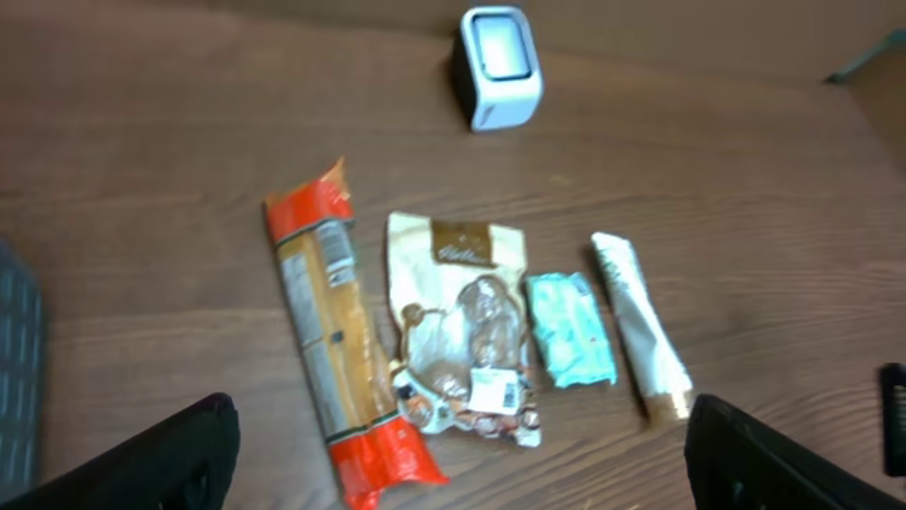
[request] What does the small teal packet seen at <571, 333> measure lengthwise?
a. 2 inches
b. 8 inches
c. 5 inches
[reply] c. 5 inches
[request] camera to the orange-ended long packet seen at <375, 446> distance pls
a. 8 inches
b. 14 inches
c. 4 inches
[reply] b. 14 inches
[request] From this vantage point, how far off is the small teal packet seen at <571, 333>?
a. 61 inches
b. 110 inches
c. 19 inches
d. 34 inches
[reply] c. 19 inches
[request] Estimate how far from the lens the white barcode scanner seen at <496, 70> is.
a. 10 inches
b. 21 inches
[reply] b. 21 inches
